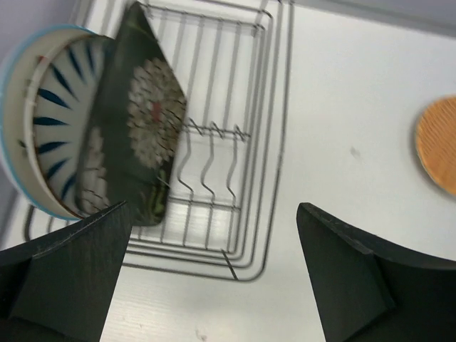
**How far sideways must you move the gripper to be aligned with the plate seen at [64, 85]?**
14.5 centimetres left.

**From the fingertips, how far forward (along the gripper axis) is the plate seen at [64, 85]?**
Approx. 14.5 centimetres.

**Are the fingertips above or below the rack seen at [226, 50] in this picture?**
In the picture, the fingertips are below the rack seen at [226, 50].

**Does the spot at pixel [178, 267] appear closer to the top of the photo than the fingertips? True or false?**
False.

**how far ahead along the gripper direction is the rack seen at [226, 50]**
The rack seen at [226, 50]: 37.4 centimetres.

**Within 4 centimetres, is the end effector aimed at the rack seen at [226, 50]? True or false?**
False

